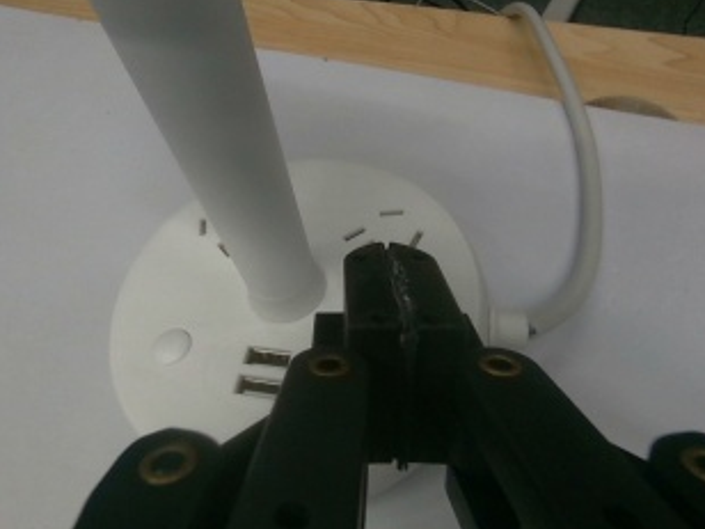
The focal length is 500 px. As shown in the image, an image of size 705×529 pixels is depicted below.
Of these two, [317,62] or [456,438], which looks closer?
[456,438]

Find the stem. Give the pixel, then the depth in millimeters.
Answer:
(207, 136), 94 millimeters

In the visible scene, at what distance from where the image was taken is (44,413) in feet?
0.560

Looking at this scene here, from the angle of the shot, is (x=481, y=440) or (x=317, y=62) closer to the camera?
(x=481, y=440)

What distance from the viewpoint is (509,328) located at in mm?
147

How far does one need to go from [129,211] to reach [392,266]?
0.170 m

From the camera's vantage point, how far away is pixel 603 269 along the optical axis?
0.587 feet

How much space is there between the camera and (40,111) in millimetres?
280

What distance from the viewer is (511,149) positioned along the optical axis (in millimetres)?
218

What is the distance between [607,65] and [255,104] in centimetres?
25.1

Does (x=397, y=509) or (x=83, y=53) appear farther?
(x=83, y=53)

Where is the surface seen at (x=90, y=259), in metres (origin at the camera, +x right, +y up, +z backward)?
(-0.113, 0.002, -0.210)

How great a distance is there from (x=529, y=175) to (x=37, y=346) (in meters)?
0.208

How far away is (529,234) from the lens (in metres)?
0.191

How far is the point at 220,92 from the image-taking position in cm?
8.8

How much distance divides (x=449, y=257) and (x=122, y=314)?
10.4cm

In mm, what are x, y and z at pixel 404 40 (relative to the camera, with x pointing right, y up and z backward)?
(32, 141, -311)

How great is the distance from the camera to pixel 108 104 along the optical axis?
275 millimetres
